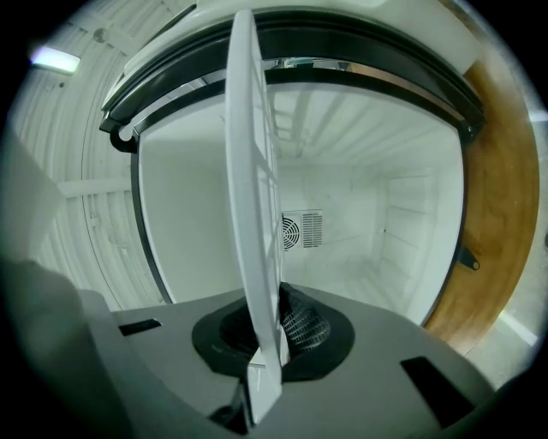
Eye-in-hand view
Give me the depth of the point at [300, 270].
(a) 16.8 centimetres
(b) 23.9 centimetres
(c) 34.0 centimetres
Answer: c
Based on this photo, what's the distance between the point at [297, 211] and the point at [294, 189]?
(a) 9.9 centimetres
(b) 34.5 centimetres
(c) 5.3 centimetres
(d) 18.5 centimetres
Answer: c
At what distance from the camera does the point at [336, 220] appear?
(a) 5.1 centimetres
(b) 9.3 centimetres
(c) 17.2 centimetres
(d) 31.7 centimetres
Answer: d
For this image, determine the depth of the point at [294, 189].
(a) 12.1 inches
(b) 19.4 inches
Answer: a
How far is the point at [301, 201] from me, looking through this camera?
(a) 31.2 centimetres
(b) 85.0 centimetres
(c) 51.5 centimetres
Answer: a
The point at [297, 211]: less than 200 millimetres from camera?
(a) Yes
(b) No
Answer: b
